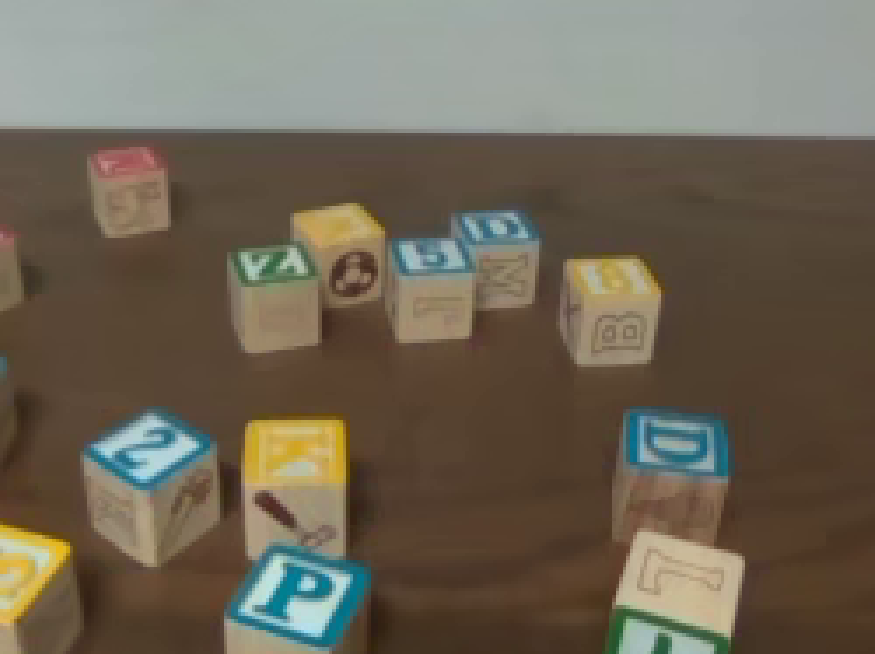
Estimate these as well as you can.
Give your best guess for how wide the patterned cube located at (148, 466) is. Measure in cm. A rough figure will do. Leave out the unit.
4
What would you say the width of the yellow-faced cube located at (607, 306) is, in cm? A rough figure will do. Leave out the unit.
4
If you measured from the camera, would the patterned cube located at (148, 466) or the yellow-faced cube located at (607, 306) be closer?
patterned cube
